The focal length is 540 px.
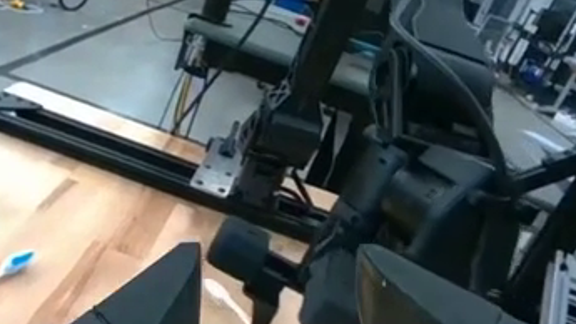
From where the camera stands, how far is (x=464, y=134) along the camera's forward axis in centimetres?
35.8

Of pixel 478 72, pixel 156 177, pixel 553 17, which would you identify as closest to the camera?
pixel 478 72

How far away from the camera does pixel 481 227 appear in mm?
306

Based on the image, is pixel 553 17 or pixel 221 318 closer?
pixel 221 318

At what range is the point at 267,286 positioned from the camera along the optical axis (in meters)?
0.385

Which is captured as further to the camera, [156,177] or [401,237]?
[156,177]

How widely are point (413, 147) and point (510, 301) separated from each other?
461 mm

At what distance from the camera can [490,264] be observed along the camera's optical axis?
1.024 feet

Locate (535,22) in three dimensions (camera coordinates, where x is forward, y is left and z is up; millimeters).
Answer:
(4813, -2070, 1178)

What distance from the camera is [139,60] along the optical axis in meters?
3.783

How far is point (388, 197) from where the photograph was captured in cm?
34.5

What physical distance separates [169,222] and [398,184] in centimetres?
34.7

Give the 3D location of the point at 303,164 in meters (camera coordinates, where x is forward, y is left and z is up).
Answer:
(0.661, -0.016, -0.003)

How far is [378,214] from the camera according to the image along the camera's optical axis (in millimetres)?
356

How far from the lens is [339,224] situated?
1.226 feet

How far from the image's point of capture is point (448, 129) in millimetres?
357

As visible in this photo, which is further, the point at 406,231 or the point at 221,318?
the point at 221,318

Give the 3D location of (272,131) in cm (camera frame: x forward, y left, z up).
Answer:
(62.3, 1.9, 3.5)

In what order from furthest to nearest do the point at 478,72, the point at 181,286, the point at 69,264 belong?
the point at 69,264 > the point at 478,72 > the point at 181,286

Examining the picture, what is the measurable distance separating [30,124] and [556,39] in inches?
195.74

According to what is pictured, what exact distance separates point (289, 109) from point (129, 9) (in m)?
4.752

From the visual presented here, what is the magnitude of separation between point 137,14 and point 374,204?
192.43 inches

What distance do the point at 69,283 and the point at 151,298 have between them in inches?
17.22
